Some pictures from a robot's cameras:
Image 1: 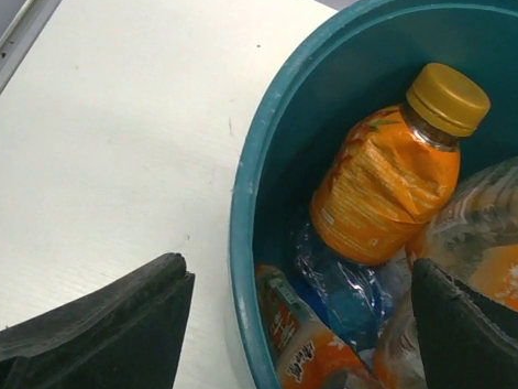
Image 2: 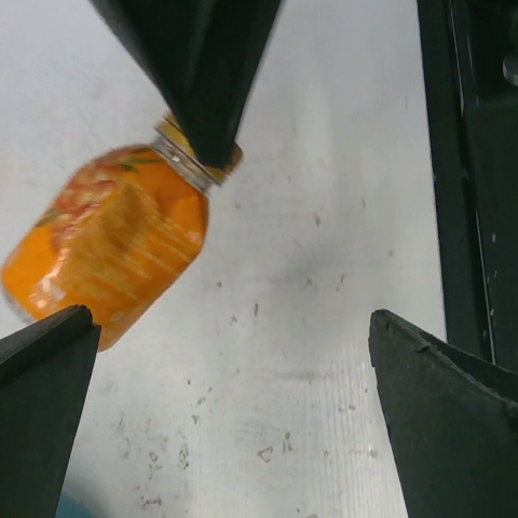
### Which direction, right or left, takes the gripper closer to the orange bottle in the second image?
Left

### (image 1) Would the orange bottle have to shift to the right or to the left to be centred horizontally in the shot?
Left

